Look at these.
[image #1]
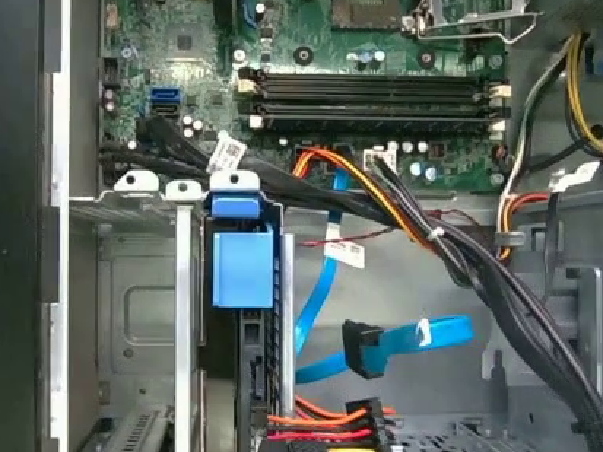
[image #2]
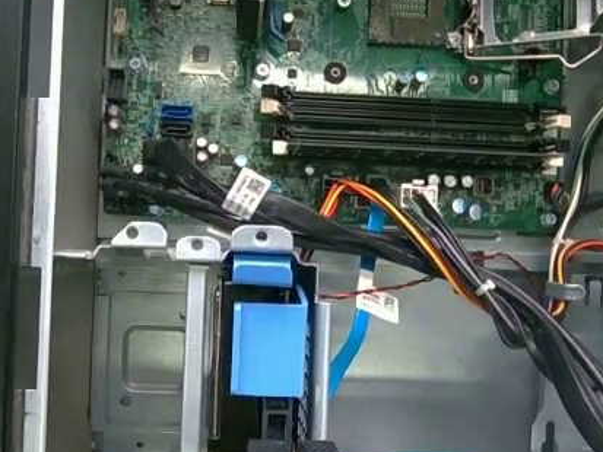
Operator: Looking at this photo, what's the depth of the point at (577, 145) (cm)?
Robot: 33.2 cm
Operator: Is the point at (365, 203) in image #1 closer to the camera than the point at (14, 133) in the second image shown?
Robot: no
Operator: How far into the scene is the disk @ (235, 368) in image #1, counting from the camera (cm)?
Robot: 20.5 cm
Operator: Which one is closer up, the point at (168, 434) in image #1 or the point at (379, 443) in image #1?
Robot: the point at (379, 443) in image #1
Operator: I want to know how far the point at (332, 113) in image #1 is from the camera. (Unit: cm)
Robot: 34.4 cm
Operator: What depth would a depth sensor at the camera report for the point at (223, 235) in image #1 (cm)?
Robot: 20.0 cm
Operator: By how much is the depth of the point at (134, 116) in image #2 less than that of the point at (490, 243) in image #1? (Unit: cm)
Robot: 7.3 cm
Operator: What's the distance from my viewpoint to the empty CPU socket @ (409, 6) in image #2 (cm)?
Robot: 31.8 cm
